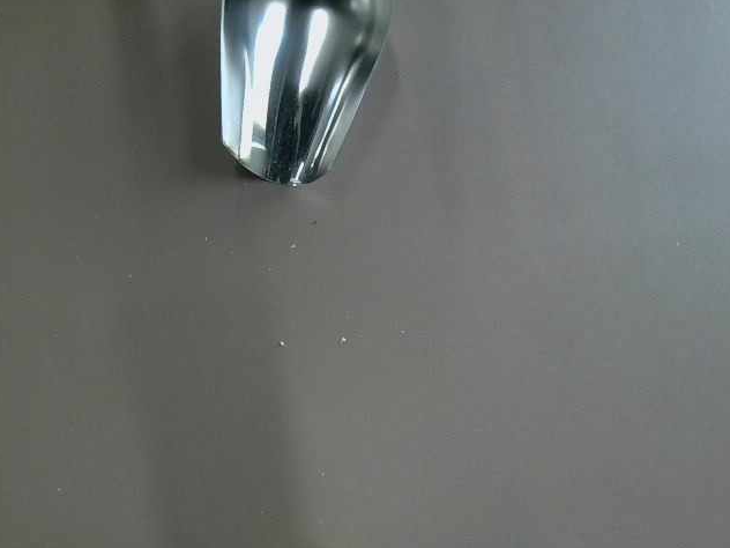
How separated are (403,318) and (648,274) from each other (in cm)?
15.9

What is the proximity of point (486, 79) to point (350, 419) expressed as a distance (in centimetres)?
23.5

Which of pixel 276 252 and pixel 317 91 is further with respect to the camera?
pixel 276 252

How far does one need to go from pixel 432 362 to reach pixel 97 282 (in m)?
0.222

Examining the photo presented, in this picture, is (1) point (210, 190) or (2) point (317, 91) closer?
(2) point (317, 91)

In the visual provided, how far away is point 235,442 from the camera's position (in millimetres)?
346

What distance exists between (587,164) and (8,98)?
376 mm

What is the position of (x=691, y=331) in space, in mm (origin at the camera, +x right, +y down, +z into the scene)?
(210, 37, 343)

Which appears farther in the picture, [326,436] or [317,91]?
[326,436]

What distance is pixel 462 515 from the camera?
1.130 ft

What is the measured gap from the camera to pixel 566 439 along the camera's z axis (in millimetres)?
344

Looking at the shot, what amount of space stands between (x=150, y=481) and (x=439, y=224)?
0.820 ft

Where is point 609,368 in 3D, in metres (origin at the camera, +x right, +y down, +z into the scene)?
(0.157, 0.060, 0.343)

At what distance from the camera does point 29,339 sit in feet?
1.134

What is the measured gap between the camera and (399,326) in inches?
13.56

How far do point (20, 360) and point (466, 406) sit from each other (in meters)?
0.290

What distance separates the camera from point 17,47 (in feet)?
1.125

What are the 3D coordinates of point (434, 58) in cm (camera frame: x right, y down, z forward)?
(4.5, -13.8, 34.3)

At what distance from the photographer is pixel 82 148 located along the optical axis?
34.4 cm

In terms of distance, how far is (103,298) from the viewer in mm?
345

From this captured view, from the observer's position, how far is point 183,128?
1.127ft
